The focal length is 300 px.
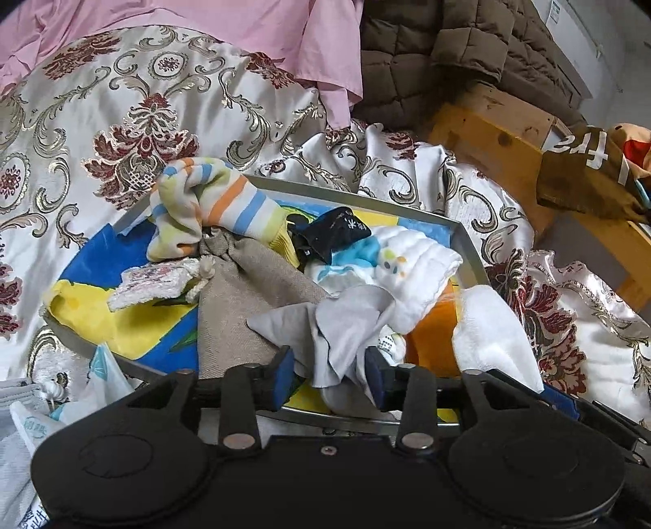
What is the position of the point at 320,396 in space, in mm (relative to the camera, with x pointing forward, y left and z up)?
(159, 5, -63)

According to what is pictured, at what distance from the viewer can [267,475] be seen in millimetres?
50

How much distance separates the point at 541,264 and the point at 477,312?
0.22 metres

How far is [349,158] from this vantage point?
1.468 ft

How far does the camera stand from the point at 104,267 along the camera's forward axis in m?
0.20

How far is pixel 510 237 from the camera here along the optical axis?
0.29 metres

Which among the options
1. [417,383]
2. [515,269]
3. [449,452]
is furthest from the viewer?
[515,269]

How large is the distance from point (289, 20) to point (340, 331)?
799 millimetres

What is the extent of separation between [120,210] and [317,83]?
41.5 cm

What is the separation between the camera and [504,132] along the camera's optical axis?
39.3 cm

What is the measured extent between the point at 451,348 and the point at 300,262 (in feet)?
0.44

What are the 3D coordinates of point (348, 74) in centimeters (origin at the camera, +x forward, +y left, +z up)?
(48.4, -3.6, 39.3)

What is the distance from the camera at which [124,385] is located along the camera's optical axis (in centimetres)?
11.9

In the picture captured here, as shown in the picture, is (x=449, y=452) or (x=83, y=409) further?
(x=83, y=409)

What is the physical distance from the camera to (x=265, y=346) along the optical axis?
193 millimetres

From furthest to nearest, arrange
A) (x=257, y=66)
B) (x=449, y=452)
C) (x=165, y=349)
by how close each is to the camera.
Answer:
(x=257, y=66), (x=165, y=349), (x=449, y=452)

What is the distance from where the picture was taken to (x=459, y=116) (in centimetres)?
47.0

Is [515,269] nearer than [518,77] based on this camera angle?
Yes

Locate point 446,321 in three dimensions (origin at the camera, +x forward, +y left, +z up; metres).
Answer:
(0.207, -0.084, -0.029)

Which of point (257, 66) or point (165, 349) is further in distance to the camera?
point (257, 66)

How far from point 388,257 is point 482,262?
0.488 ft

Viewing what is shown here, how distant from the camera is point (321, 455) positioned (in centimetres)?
5.7

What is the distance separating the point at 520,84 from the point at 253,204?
582 mm
